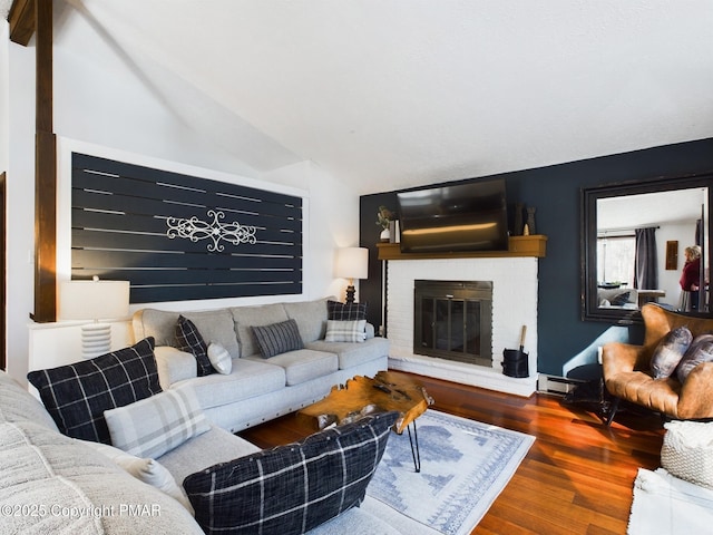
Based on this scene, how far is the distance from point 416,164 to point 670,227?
2.50 m

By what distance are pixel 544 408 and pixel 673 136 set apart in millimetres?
2639

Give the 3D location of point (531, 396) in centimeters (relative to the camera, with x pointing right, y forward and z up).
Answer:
(180, 383, -132)

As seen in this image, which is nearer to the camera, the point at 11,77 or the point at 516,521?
the point at 516,521

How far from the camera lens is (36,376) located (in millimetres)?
1409

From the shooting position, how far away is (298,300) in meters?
4.68

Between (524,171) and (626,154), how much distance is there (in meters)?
0.92

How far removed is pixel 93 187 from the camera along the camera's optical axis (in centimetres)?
309

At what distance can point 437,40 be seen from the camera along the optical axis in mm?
2543

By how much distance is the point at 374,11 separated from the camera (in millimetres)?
2400

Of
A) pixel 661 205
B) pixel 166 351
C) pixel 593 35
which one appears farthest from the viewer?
pixel 661 205

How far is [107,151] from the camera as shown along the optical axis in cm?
313

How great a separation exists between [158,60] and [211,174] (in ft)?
3.46

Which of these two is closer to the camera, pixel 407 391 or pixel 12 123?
pixel 407 391

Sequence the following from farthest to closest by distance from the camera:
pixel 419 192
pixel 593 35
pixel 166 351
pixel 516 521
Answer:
pixel 419 192 → pixel 166 351 → pixel 593 35 → pixel 516 521

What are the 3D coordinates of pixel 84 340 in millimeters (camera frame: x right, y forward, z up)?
(-1961, 2691, -525)

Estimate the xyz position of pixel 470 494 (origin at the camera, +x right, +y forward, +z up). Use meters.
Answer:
(0.66, 2.15, -1.30)

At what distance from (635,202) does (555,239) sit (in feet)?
2.46

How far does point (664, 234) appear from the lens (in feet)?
11.2

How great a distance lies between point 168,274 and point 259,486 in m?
3.22

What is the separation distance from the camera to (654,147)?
340cm

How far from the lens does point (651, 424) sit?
10.1ft

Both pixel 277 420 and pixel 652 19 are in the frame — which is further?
pixel 277 420
